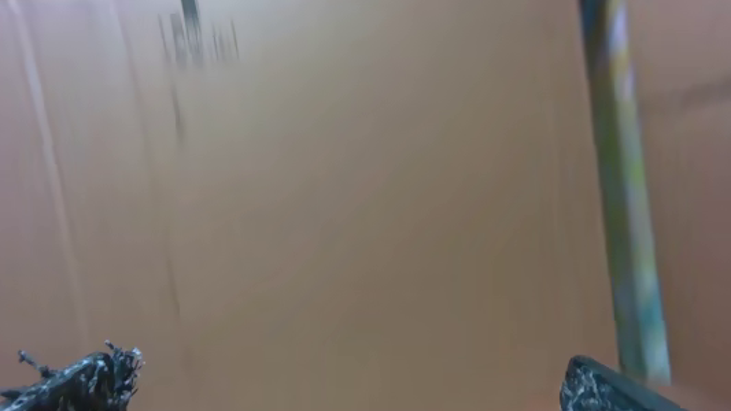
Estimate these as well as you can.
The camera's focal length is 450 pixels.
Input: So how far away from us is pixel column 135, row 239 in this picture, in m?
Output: 0.625 meters
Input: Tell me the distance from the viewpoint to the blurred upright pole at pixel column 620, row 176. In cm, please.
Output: 71.4 centimeters
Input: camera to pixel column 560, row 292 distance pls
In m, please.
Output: 0.714 meters
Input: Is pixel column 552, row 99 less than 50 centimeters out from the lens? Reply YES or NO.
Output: NO
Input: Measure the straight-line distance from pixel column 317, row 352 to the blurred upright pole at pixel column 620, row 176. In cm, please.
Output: 54.7 centimeters
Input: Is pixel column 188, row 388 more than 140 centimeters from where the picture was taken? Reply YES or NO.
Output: NO
